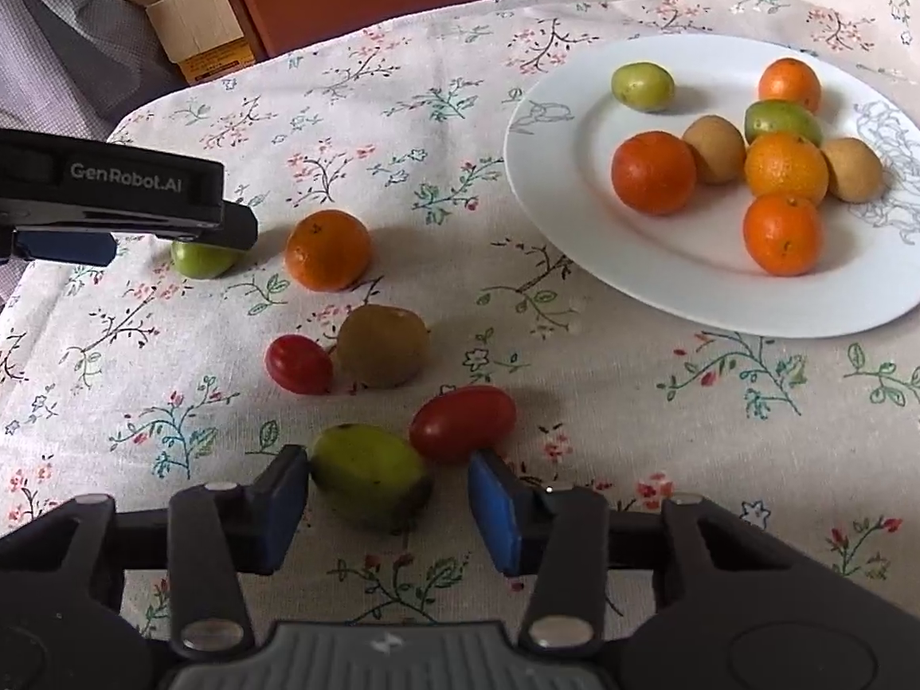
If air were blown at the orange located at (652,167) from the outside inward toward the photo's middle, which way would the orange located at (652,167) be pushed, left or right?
left
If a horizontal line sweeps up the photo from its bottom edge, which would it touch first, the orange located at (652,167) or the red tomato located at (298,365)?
the red tomato
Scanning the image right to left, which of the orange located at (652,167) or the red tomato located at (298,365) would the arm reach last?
the red tomato
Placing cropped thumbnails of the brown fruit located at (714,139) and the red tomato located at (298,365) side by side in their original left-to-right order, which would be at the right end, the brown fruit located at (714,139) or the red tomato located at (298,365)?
the brown fruit
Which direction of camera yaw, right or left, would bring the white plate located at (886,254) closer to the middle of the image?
right
